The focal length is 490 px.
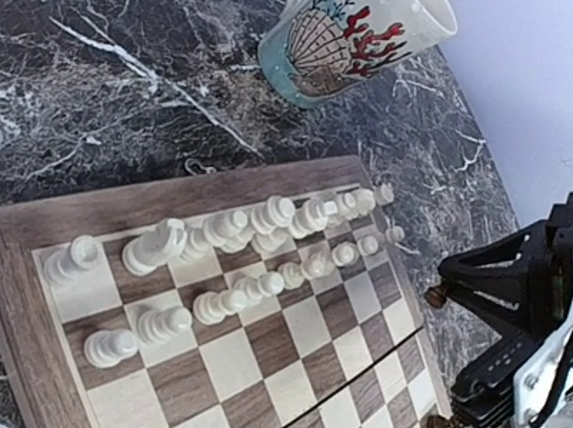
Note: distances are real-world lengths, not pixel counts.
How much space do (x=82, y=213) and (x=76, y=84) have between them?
0.09 meters

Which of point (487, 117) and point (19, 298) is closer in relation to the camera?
point (19, 298)

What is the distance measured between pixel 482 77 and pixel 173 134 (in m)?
0.64

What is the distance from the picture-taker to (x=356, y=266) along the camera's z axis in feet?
1.09

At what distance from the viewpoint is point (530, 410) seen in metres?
0.21

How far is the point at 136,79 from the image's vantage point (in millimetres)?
288

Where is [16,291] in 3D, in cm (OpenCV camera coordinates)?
(-10.7, 3.1, 17.3)

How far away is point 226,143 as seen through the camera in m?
0.32

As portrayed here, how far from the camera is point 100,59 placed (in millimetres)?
274

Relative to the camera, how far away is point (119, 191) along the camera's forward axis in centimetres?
22.5

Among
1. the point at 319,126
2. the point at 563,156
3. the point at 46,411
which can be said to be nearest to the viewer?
the point at 46,411

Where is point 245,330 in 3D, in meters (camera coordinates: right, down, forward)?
(-0.021, 0.060, 0.248)

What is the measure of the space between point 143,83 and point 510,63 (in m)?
0.66

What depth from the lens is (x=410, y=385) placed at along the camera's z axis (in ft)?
1.09

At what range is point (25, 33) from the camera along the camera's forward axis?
9.46 inches

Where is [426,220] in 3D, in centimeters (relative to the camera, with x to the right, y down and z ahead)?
(14.3, 0.6, 48.8)

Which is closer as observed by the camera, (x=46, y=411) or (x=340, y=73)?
(x=46, y=411)

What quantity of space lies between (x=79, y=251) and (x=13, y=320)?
41 millimetres

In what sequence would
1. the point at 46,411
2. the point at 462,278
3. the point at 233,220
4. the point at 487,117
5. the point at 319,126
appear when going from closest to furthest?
the point at 46,411, the point at 233,220, the point at 462,278, the point at 319,126, the point at 487,117

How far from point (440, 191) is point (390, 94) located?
4.79 inches

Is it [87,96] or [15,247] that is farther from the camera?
[87,96]

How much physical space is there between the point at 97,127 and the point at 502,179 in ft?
2.24

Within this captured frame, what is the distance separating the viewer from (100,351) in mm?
180
